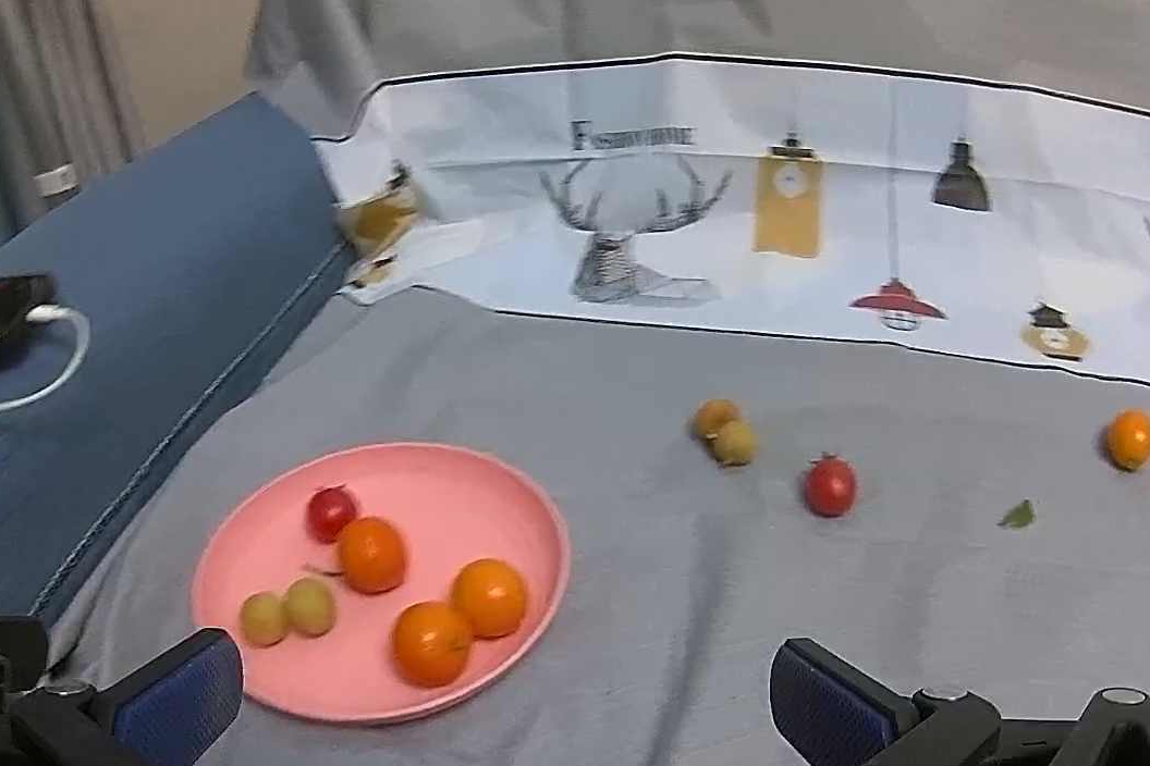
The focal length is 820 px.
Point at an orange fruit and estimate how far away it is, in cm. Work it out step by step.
Position in the image: (488, 592)
Edge pixels: (467, 564), (515, 628)
Apparent size = √((515 - 467)² + (628 - 564)²) = 80 px
Actual size ≈ 3.9 cm
Depth = focal length × actual size / apparent size = 820 × 3.9 / 80 = 40.0 cm
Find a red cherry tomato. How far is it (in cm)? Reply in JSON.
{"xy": [827, 489], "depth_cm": 44.4}
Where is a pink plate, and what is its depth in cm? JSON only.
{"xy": [457, 508], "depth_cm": 47.3}
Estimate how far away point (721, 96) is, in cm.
67.0
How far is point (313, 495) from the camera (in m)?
0.470
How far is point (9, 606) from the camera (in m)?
0.369
